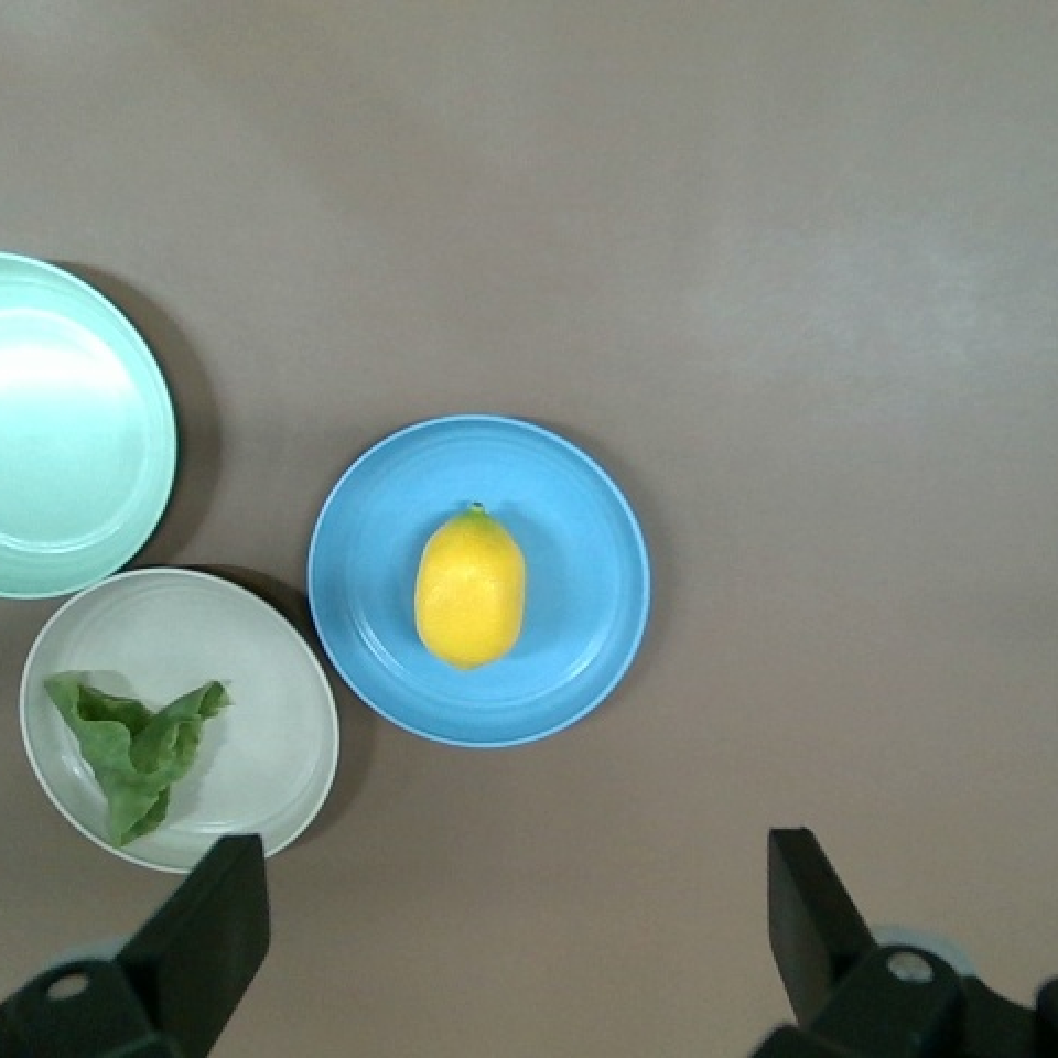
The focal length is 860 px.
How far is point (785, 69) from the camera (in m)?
0.459
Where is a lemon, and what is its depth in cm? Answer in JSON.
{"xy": [470, 589], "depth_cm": 46.0}
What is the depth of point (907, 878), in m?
0.547
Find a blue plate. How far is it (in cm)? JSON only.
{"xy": [563, 508], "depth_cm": 50.5}
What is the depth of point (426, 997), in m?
0.582
